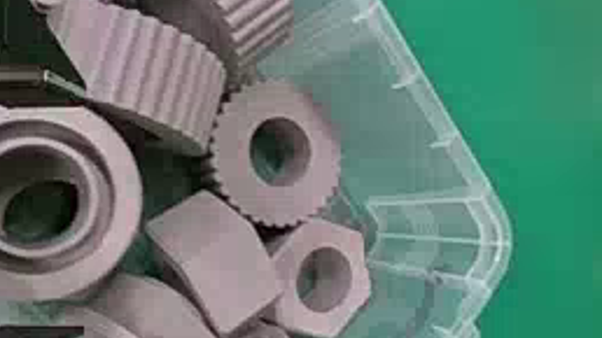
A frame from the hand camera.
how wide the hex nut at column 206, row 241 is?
About 5.1cm.
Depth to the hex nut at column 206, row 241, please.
About 29.9cm.
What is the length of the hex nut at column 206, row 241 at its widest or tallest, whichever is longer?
About 8.5cm.
